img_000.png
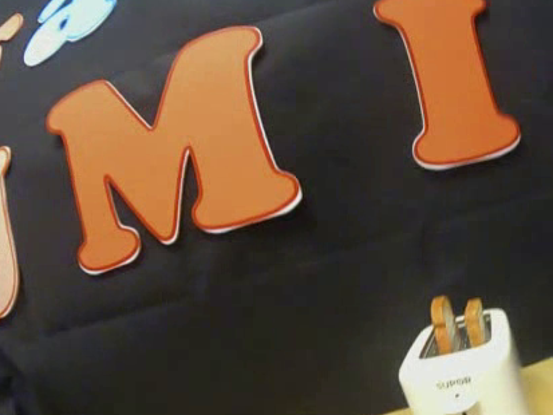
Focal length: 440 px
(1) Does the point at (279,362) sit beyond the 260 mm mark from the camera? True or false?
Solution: true
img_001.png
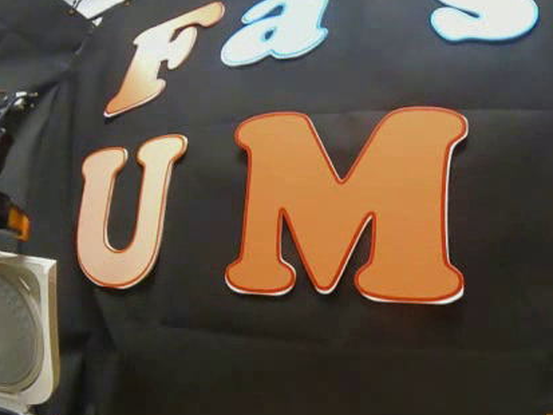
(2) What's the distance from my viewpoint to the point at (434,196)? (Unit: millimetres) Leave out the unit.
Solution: 560
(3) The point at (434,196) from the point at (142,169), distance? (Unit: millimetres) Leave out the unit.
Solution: 567
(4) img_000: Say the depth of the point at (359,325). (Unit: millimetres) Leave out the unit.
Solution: 562
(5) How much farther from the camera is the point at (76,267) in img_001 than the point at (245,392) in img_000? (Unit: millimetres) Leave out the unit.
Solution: 314
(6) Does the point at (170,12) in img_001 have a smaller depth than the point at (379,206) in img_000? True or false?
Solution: false
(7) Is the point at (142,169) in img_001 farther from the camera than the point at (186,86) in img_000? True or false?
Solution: true
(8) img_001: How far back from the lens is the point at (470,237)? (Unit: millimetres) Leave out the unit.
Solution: 531
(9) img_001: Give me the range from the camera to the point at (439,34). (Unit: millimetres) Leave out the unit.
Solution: 628
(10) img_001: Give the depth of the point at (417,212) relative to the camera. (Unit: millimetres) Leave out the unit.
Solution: 565
